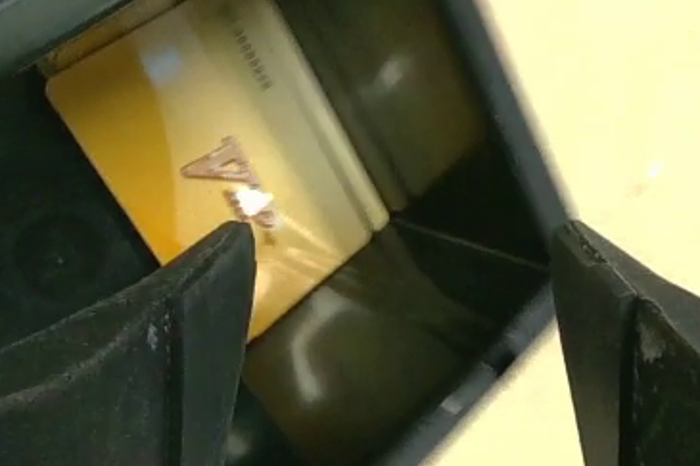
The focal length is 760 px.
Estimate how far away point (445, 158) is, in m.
0.185
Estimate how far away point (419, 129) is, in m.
0.185
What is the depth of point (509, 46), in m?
0.263
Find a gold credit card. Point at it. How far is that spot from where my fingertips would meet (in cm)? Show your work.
Where the fingertips would meet: pixel (402, 236), depth ≈ 15.0 cm
Gold credit card: pixel (200, 116), depth ≈ 18.8 cm
Forward = object depth - fingertip depth = 18.8 - 15.0 = 3.8 cm
Right of the fingertips ≈ -5.1 cm
Down from the fingertips ≈ -2.6 cm
Distance = √(forward² + right² + down²) = √(3.8² + (-5.1)² + (-2.6)²) = 6.9 cm
